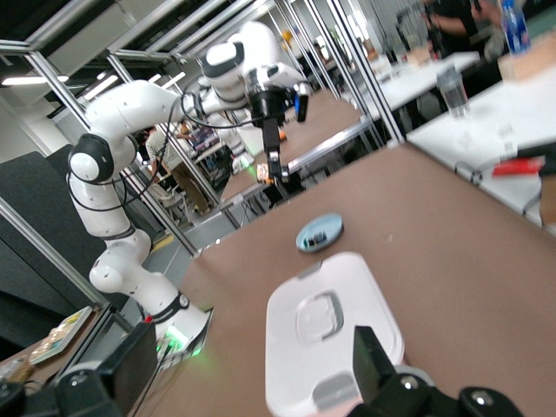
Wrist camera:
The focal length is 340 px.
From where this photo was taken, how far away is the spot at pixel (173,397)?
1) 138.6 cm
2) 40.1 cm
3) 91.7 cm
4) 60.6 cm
3
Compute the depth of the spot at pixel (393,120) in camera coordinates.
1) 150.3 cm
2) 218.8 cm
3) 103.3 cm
1
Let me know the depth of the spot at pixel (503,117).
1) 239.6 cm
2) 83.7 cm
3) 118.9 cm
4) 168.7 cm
3
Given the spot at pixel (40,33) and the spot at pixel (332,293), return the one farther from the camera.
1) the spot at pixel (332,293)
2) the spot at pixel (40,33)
2
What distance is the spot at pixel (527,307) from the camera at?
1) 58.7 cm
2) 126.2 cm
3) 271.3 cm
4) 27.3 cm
1
